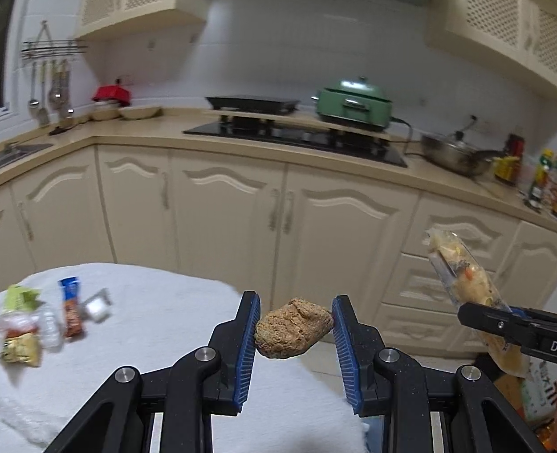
Is the white-clothed round table near (169, 321) in front of the point at (395, 267), as seen from the camera? Reply YES or NO. YES
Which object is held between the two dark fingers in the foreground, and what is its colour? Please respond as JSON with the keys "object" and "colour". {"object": "bread roll or bun-like item", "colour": "brown"}
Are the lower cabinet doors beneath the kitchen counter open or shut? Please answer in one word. Shut
Using depth, how far is the point at (461, 88) from the white-clothed round table near (169, 321) (millimetres)? Reply in plain English. The distance from the point at (461, 88) to the white-clothed round table near (169, 321) is 1369 mm.
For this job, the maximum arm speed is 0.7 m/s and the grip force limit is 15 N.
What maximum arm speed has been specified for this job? The maximum arm speed specified is 0.7 m/s.
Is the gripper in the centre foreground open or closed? Partly closed, gripping an item
